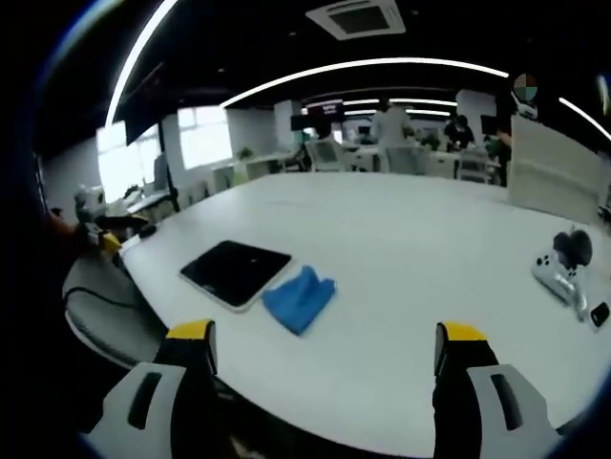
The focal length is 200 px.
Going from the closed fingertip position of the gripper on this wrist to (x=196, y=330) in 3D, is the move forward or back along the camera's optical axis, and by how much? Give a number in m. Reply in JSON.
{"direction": "back", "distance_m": 0.043}

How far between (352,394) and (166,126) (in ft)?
18.155

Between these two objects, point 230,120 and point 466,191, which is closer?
point 466,191

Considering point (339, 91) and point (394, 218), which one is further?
point (339, 91)

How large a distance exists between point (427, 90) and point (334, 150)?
14.500 feet

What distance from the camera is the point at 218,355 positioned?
8.04 inches

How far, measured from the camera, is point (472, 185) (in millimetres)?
811

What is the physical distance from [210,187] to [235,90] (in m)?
2.704

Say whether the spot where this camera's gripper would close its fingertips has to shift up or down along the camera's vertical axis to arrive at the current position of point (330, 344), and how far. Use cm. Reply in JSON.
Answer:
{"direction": "down", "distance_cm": 7.7}

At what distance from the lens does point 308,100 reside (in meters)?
5.517

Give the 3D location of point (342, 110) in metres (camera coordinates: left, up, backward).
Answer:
(-0.405, 1.902, -2.667)

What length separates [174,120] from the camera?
345.4 cm

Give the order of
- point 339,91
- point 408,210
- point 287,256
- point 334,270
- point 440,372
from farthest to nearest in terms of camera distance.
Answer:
point 339,91
point 408,210
point 287,256
point 334,270
point 440,372

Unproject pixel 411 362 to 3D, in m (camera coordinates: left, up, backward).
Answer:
(-0.107, -0.144, -0.174)

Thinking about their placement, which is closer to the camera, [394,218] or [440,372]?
[440,372]

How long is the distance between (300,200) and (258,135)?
605.5cm

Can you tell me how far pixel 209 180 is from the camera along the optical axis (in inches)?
179.67

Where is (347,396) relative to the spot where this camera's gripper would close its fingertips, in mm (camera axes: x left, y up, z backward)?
(-20, -108, -26)

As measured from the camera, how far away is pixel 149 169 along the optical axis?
313.3 cm

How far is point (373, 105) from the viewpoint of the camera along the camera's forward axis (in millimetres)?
4956

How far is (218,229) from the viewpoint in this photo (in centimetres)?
59.0

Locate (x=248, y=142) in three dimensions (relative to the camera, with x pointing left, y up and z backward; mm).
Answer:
(2045, 2807, -5446)

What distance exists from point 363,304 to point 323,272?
0.102m

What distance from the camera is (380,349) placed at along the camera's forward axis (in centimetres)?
19.9

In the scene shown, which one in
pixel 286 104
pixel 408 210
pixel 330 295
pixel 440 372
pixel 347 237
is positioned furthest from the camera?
pixel 286 104

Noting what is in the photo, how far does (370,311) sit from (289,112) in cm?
669.0

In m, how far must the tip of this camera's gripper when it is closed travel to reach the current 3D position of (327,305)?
0.157
